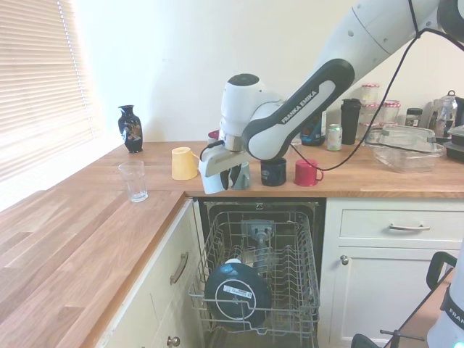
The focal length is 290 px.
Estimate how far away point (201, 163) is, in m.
0.753
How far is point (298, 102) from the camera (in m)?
0.532
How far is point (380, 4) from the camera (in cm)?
45.1
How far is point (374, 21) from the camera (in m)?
0.460
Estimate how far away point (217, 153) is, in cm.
72.7
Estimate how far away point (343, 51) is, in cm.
49.2
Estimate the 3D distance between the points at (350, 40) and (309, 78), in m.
0.086
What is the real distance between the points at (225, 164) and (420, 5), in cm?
51.0
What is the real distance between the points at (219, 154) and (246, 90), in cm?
17.9
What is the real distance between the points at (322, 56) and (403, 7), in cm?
13.3
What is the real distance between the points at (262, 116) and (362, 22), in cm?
23.8
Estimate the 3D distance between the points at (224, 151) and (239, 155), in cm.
6.6
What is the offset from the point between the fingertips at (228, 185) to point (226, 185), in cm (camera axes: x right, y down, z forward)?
-0.4, 0.1, -2.5
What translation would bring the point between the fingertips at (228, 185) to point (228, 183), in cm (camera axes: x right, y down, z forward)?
0.0, -0.8, -3.0
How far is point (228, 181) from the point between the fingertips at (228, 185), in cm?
3.5
